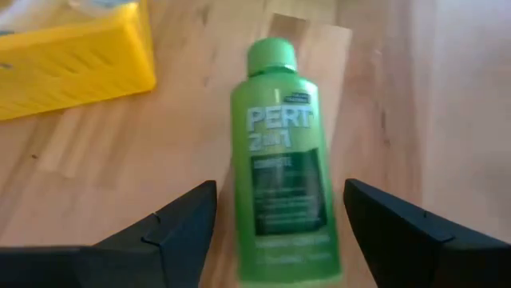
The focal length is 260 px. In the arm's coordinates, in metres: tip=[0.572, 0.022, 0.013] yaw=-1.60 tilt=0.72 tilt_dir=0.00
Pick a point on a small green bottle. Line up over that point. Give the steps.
Small green bottle: pixel (284, 160)
Going straight down, the gripper lands at: (285, 187)
Offset right in the image ≈ -0.001 m
Offset up in the image ≈ 0.004 m
Image right, in the arm's axes = (cos(yaw), sin(yaw)) = (cos(-1.60), sin(-1.60)) = (-0.029, -1.000)
Image up, in the arm's axes = (-sin(yaw), cos(yaw)) = (1.000, -0.029)
Move = offset right × image right + offset up × image up = -0.001 × (-0.029, -1.000) + 0.004 × (1.000, -0.029) = (0.004, 0.001) m
New position = tip + move = (0.572, 0.022) + (0.004, 0.001) = (0.576, 0.023) m
Distance to move = √(0.004² + 0.001²) = 0.004 m
Already lined up (within 0.02 m)? 0.004 < 0.02, so yes
